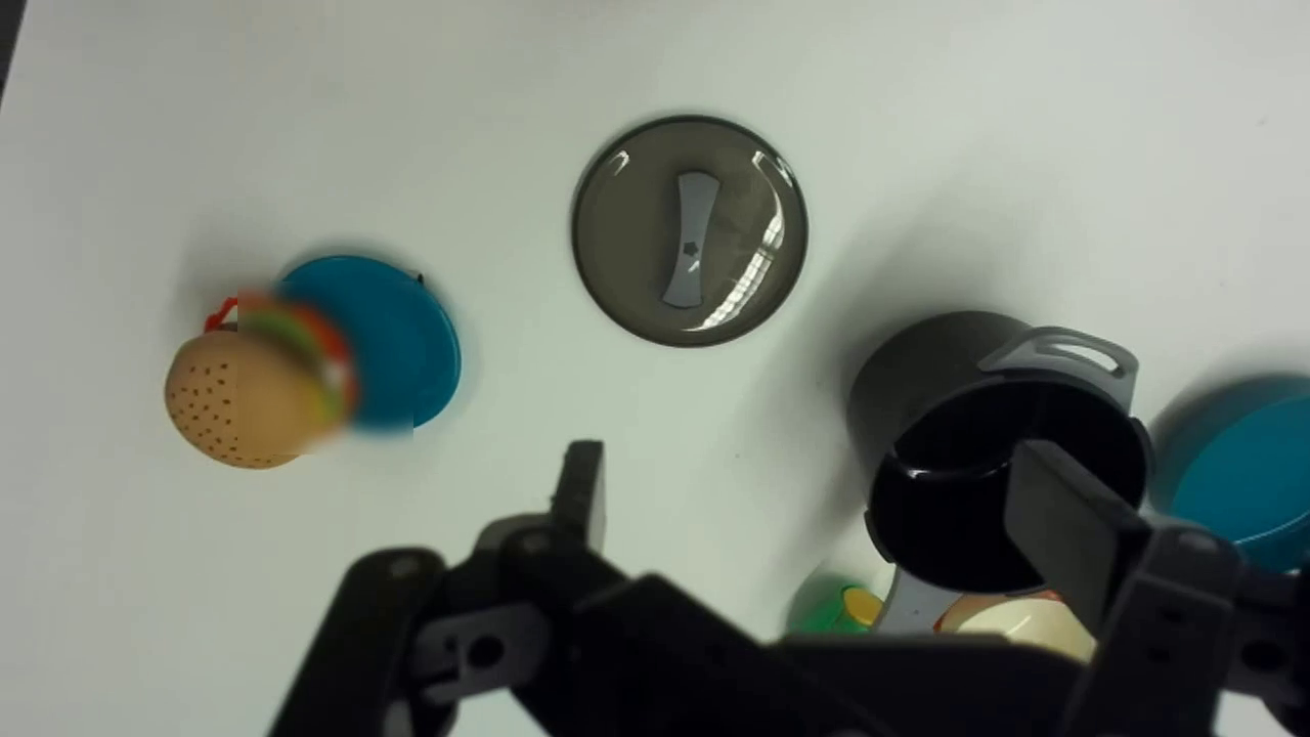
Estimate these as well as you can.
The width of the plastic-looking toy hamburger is eight centimetres.
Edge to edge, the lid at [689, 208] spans eleven centimetres.
